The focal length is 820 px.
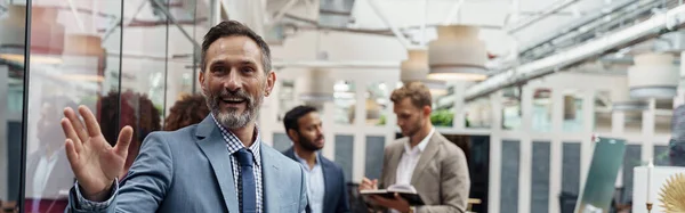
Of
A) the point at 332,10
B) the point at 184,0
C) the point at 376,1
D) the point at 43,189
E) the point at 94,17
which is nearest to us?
the point at 43,189

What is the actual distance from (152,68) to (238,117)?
10.1 feet

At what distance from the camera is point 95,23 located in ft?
11.3

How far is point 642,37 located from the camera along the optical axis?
7.37m

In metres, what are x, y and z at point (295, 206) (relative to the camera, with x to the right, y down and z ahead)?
(-0.12, 0.25, 2.00)

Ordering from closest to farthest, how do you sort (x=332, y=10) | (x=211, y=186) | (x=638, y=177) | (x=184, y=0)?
(x=211, y=186)
(x=638, y=177)
(x=184, y=0)
(x=332, y=10)

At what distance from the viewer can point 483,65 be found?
7047 millimetres

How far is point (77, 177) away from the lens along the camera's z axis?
1451 mm

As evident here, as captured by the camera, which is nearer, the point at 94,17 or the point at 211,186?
the point at 211,186

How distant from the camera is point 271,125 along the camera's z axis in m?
10.1

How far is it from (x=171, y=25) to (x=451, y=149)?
204cm

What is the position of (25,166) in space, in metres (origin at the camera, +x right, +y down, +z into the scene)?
(-0.99, 0.19, 2.56)

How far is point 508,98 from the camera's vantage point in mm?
10883

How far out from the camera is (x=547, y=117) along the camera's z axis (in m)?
10.4

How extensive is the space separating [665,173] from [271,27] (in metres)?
7.03

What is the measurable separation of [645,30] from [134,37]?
4806mm

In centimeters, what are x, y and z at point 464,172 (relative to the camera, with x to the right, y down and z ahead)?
(64, 35, 431)

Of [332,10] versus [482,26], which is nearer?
[332,10]

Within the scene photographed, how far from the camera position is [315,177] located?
471 cm

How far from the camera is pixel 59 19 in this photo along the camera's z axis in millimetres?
2914

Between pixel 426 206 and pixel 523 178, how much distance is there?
6386 millimetres

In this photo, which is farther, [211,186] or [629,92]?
[629,92]

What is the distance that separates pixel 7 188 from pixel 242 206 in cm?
91
